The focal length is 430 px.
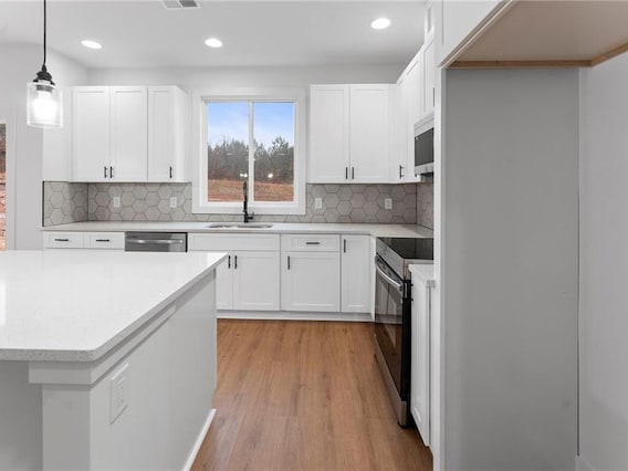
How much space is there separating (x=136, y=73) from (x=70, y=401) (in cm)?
456

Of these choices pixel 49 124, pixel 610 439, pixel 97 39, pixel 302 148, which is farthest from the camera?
pixel 302 148

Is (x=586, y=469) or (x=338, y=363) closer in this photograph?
(x=586, y=469)

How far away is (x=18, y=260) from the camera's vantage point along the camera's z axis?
207cm

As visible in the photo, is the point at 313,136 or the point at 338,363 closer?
the point at 338,363

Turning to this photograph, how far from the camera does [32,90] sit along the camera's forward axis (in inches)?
76.1

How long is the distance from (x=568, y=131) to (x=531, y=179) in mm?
228

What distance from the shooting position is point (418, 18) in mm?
3392

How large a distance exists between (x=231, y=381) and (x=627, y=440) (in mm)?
2063

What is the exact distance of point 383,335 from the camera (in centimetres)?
280

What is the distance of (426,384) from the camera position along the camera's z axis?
1.91 metres

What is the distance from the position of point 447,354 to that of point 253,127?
369cm

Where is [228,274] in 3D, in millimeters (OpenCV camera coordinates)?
(-823, 377, 4146)

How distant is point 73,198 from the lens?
4.57 m

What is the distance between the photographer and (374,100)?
425cm

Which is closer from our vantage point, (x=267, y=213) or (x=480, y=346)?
(x=480, y=346)

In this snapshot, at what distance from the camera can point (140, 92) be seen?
4.35m

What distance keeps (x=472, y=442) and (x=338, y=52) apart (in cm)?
357

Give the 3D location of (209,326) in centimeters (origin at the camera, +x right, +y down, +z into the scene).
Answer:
(-52, 46, 216)

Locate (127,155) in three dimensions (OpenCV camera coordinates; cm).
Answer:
(-191, -82, 441)

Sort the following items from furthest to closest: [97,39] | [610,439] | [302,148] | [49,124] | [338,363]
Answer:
1. [302,148]
2. [97,39]
3. [338,363]
4. [49,124]
5. [610,439]

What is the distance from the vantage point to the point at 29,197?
408 cm

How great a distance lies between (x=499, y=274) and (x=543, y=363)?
1.28 feet
